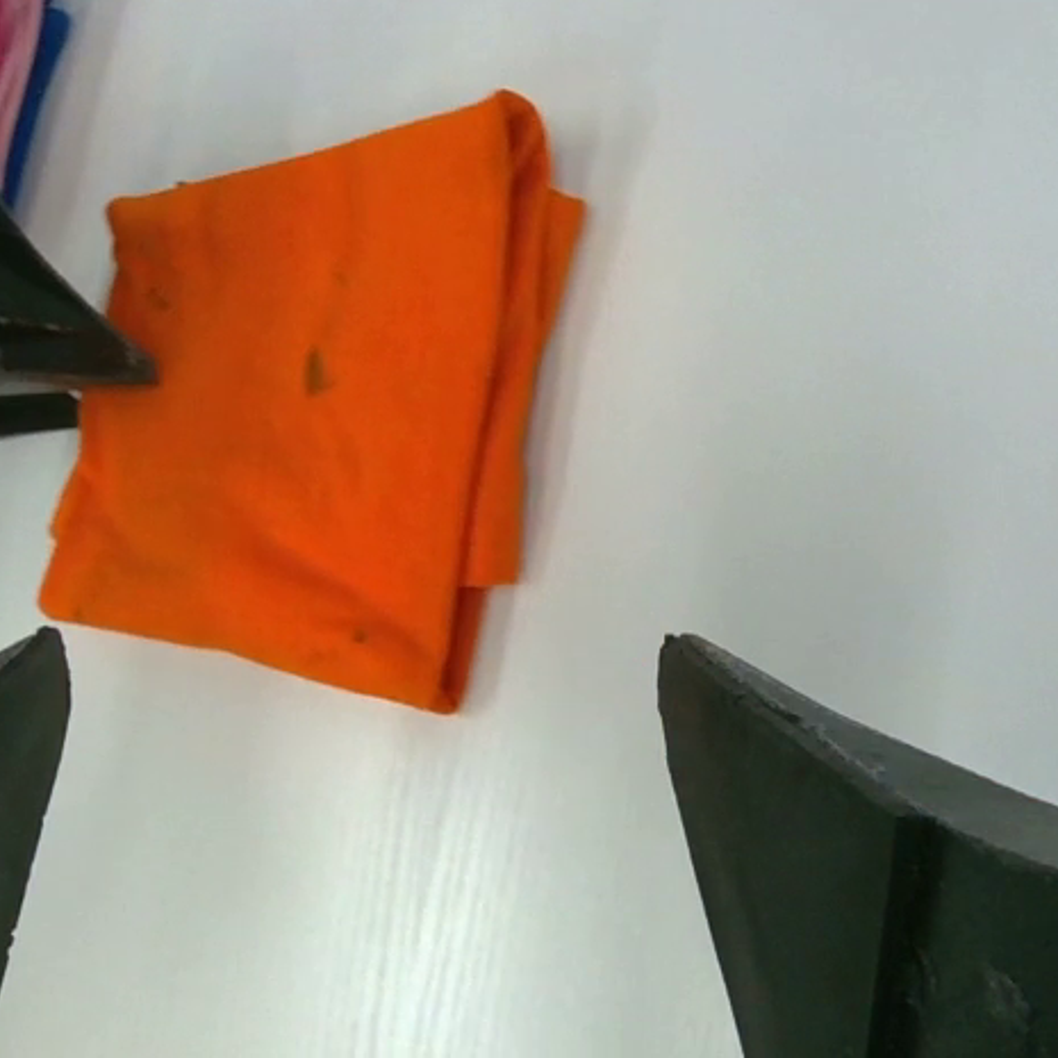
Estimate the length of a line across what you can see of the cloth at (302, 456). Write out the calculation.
Physical size ~ 20.8 cm
Opposite edges: (265, 662), (360, 140)
Size in pixels = sqrt((360 - 265)**2 + (662 - 140)**2) = 531 px
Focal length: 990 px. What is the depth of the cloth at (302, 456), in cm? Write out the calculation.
Distance = focal length * physical size / size in pixels = 990 * 20.8 / 531 = 38.8 cm
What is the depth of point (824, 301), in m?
0.302
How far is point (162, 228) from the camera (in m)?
0.459
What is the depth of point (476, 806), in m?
0.320
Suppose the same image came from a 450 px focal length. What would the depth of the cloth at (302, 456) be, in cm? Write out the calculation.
Distance = focal length * physical size / size in pixels = 450 * 20.8 / 531 = 17.6 cm
